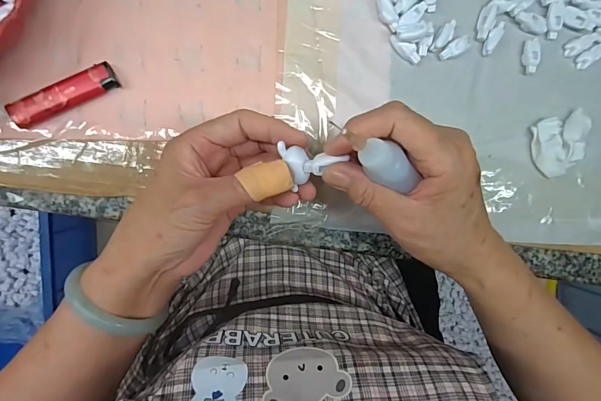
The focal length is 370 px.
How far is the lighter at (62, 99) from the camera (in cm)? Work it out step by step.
Edges: (11, 119), (115, 72)
Physical size ≈ 8.2 cm
Size in pixels = √((115 − 11)² + (119 − 72)²) = 114 px
Distance from the camera = focal length × physical size / size in pixels = 370 × 8.2 / 114 = 26.6 cm
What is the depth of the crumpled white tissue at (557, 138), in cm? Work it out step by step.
Edges: (557, 117), (557, 177)
Physical size ≈ 5.2 cm
Size in pixels = 177 − 117 = 60 px
Distance from the camera = focal length × physical size / size in pixels = 370 × 5.2 / 60 = 32.1 cm
